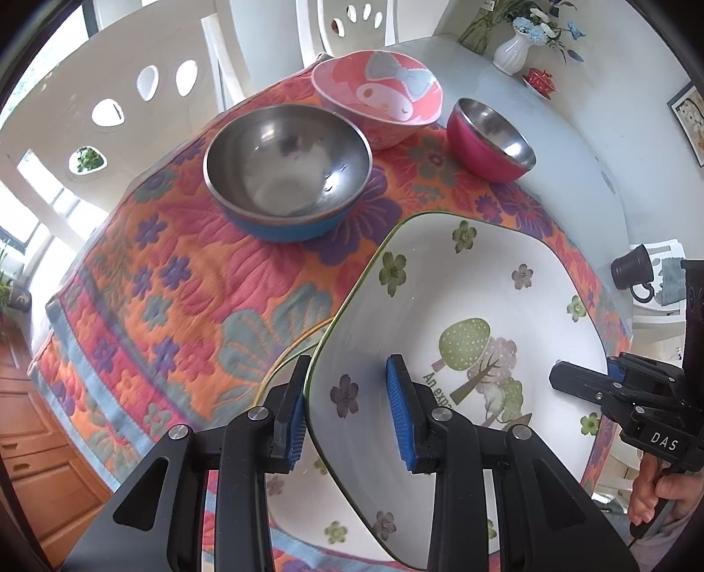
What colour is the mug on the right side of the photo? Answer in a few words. Dark brown
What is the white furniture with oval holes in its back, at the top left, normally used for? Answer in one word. Sitting
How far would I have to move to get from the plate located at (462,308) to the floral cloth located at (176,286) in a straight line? 8.1 in
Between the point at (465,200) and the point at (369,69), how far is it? 8.4 in
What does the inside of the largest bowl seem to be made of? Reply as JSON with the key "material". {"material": "metal"}
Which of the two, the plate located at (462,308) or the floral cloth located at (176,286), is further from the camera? The floral cloth
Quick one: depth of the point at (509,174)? 10.1 in
